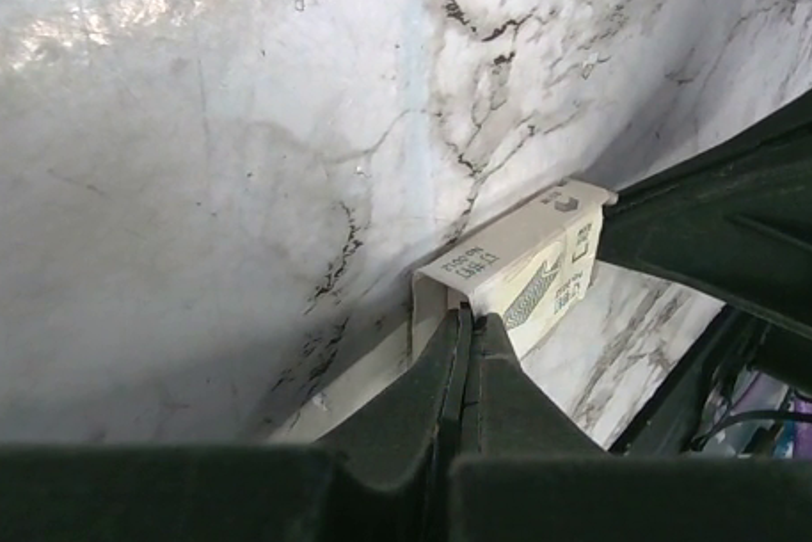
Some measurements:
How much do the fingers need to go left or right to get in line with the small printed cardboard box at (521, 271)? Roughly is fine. 10mm right, roughly.
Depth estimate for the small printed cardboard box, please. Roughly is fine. Roughly 156mm.
